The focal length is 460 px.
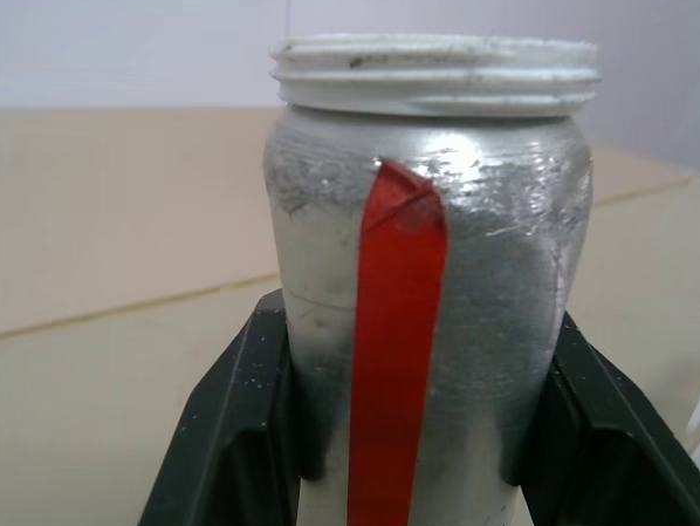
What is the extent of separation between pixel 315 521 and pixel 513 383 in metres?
0.043

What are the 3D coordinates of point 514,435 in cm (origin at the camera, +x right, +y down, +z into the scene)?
(2.4, 2.5, 6.6)

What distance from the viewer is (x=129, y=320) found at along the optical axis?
0.687ft

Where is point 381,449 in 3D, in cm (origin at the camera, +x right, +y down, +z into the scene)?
(0.4, 2.6, 6.3)

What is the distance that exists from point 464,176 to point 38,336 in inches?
8.06

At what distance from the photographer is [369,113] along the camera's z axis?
0.184 ft

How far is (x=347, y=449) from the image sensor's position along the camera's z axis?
6.7cm

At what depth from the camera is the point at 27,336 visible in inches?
7.58

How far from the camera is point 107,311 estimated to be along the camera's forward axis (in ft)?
0.700

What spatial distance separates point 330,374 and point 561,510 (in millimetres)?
38

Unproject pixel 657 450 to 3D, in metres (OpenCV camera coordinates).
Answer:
(0.038, 0.023, 0.057)

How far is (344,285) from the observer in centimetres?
5.8

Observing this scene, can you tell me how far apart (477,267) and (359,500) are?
39 millimetres

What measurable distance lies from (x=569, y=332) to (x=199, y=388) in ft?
0.186

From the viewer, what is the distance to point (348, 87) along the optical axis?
0.055 m

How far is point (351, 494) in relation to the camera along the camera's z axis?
0.221ft

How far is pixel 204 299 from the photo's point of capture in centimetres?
23.0
